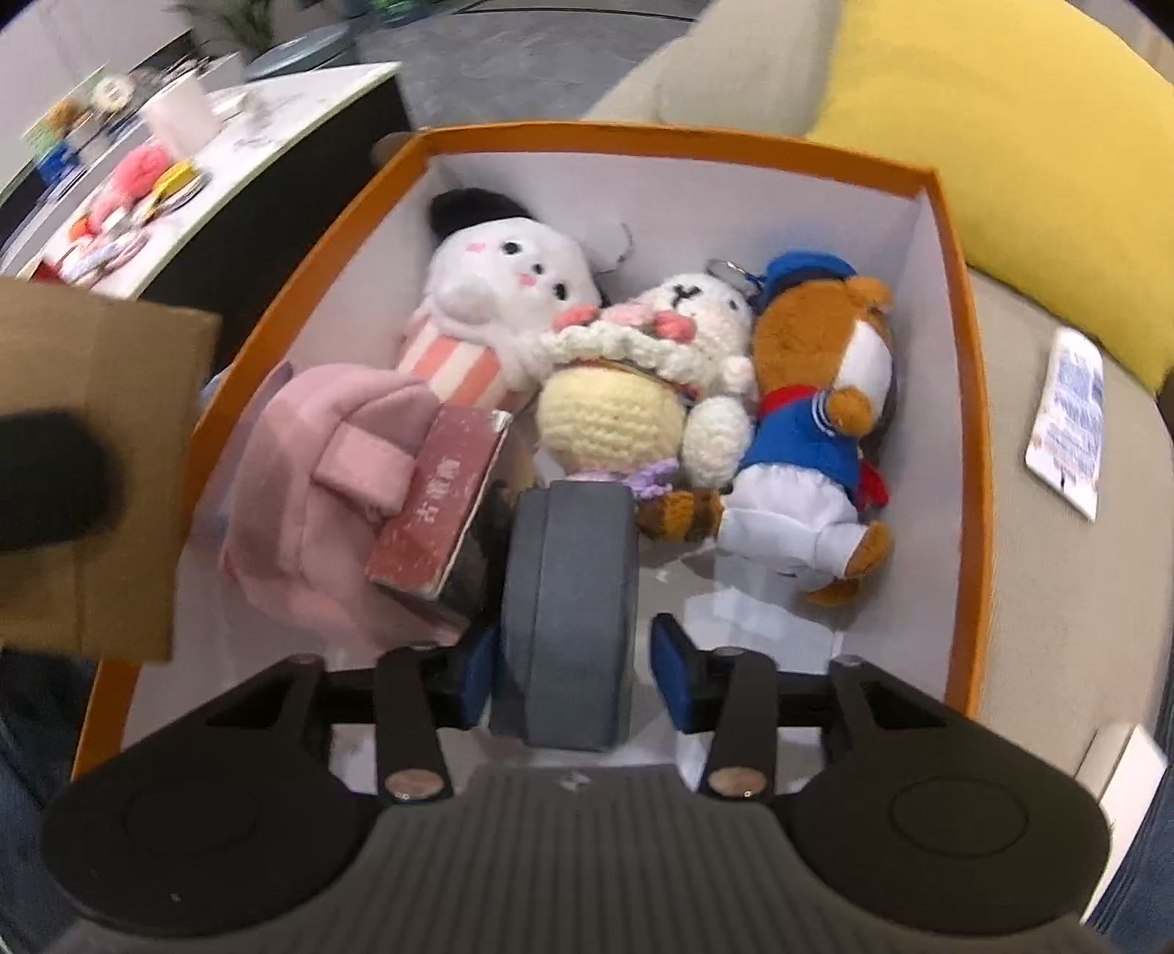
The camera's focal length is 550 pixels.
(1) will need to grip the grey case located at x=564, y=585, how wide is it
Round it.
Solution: About 3 centimeters.
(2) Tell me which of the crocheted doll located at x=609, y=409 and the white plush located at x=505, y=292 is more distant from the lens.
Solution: The white plush.
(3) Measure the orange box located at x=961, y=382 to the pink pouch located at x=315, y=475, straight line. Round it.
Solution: About 16 centimeters.
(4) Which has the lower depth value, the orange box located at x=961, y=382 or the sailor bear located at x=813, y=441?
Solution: The orange box.
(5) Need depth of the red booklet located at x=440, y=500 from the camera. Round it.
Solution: About 15 centimeters.
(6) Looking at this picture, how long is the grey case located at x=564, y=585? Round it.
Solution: About 7 centimeters.
